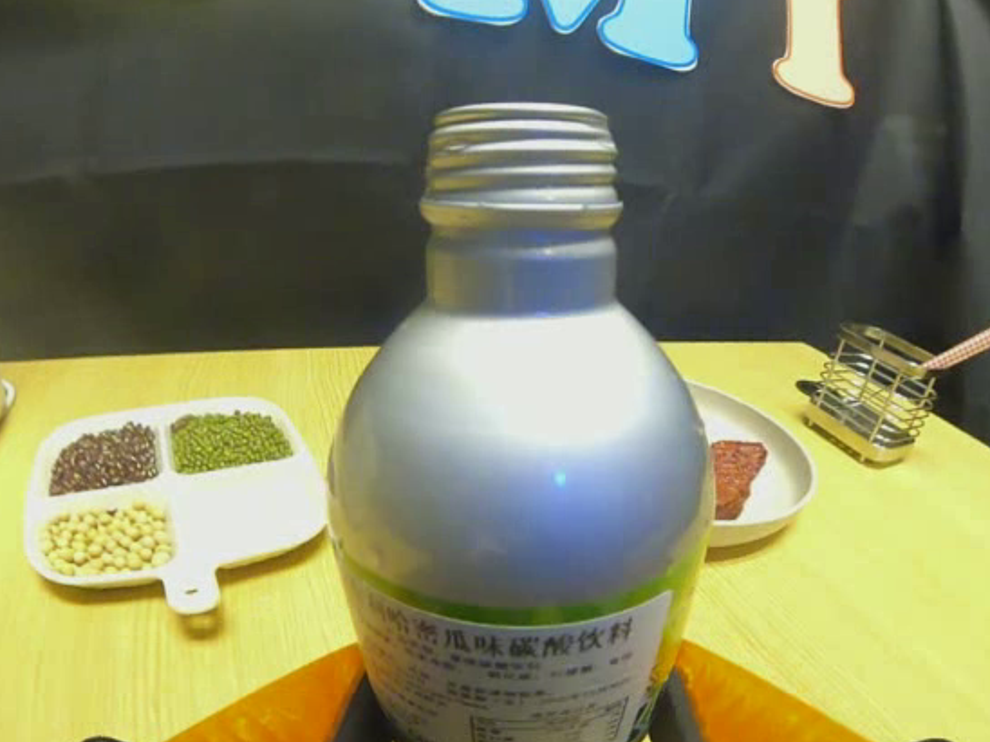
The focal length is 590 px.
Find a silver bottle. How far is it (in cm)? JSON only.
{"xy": [519, 450], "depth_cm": 7.4}
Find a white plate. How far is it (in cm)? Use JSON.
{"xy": [736, 423], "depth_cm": 41.5}
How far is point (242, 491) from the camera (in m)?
0.26
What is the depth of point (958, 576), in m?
0.29
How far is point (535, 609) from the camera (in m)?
0.08
